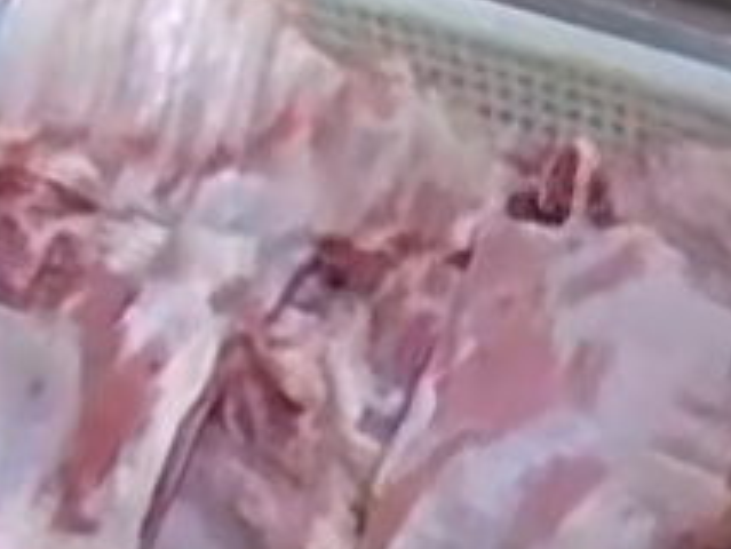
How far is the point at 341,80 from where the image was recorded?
3.173 feet

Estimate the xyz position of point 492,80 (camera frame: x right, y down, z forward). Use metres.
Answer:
(0.060, -0.092, 0.930)

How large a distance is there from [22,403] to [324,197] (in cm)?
16.5

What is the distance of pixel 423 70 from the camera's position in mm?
942

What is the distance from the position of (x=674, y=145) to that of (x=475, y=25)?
108 millimetres

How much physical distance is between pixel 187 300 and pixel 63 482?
9.6 cm

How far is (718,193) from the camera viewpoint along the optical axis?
2.914ft

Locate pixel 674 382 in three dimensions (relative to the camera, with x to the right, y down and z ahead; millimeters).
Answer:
(132, 46, 828)

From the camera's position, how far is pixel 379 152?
3.067 feet

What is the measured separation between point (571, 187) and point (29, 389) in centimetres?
26.5

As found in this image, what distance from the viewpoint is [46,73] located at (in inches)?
38.65

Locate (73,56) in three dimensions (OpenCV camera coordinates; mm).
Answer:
(-138, -104, 978)

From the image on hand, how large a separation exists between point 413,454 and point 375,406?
4.7 centimetres

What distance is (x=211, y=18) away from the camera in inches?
37.78

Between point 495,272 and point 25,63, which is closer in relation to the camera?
point 495,272

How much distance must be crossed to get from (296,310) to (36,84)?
194 mm

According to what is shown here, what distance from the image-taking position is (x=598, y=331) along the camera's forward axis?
84.7cm

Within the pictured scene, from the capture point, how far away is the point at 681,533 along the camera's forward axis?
2.673ft

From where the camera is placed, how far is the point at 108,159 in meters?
0.912

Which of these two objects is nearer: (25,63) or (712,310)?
(712,310)
